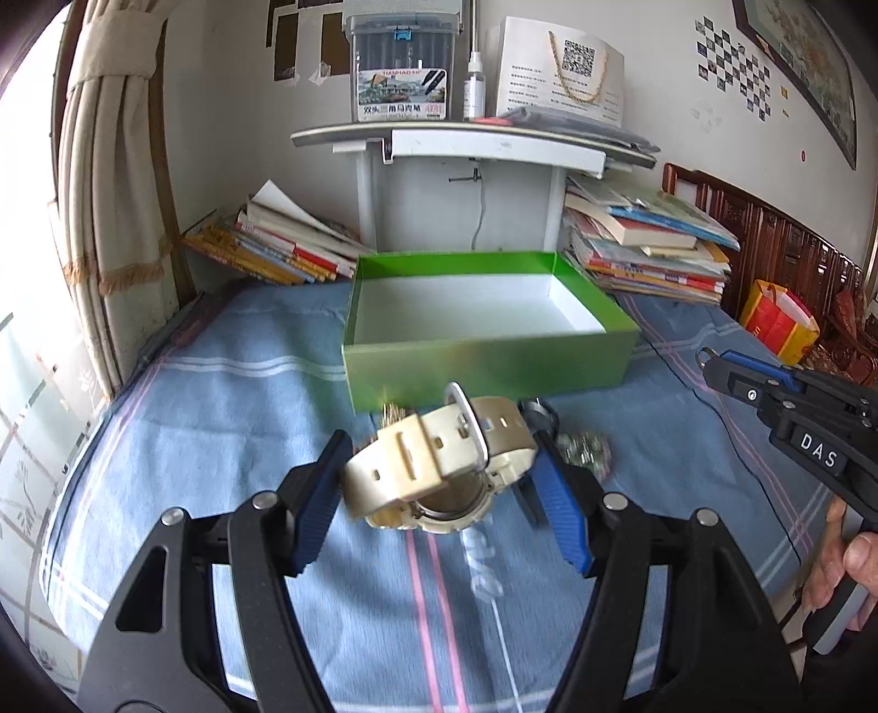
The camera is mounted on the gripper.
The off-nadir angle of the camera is 52°.
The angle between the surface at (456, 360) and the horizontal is 89°.
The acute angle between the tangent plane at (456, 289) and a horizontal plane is 49°.
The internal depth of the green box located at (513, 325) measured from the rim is 6.9 cm.
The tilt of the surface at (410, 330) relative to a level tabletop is 4°.
